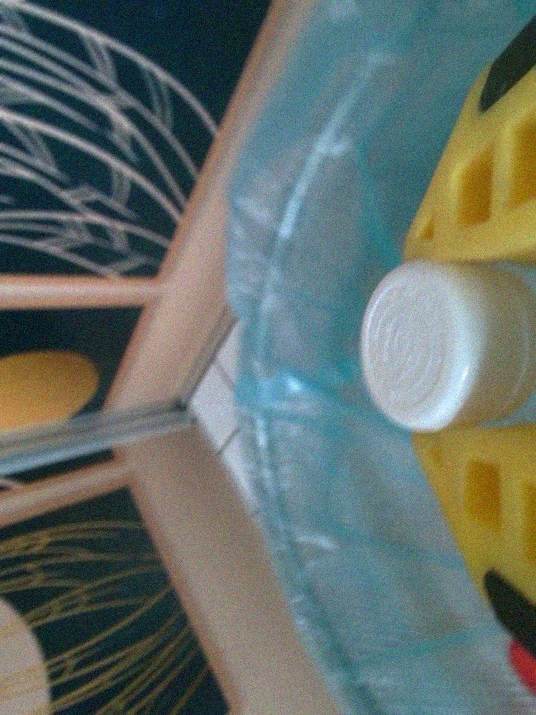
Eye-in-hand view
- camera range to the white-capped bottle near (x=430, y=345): 0.077 meters
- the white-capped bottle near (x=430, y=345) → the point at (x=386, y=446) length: 0.111 meters
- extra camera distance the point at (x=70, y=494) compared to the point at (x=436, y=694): 0.443 meters
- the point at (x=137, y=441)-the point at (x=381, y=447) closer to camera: the point at (x=381, y=447)
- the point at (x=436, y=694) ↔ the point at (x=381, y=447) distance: 0.085 meters
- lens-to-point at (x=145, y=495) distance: 0.643 meters
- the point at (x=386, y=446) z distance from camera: 0.179 meters
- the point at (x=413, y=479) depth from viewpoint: 0.185 meters
